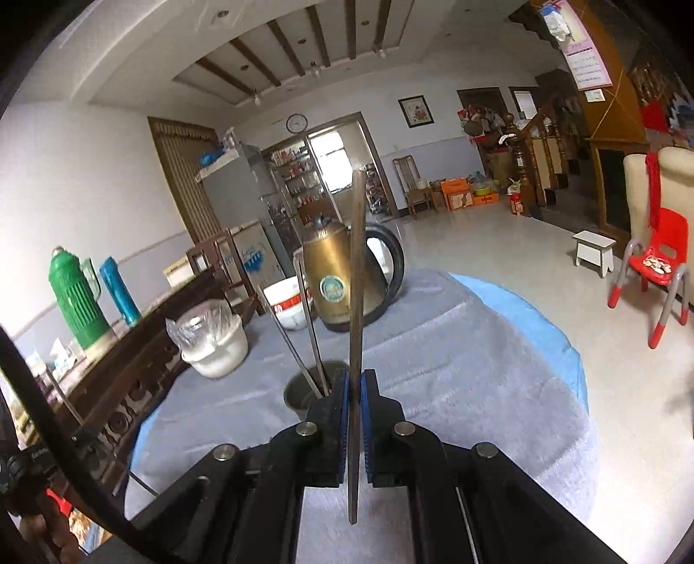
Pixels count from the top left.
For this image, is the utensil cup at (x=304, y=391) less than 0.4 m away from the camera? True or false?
true
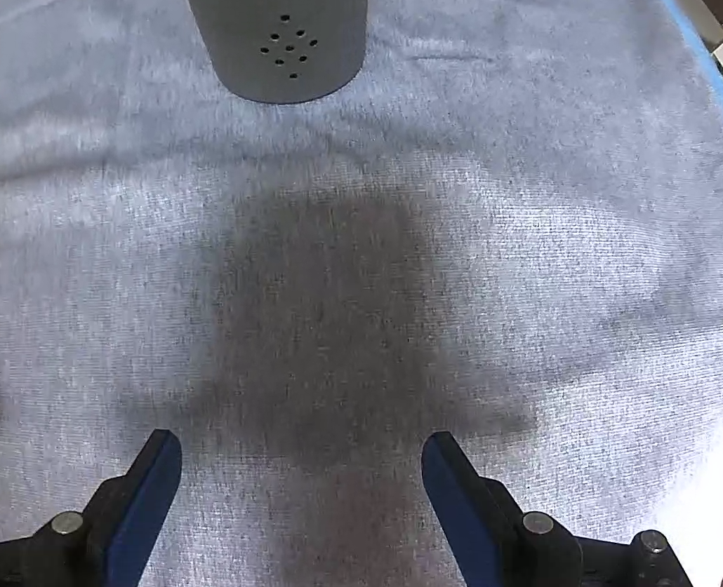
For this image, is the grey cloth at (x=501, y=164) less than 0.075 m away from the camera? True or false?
false
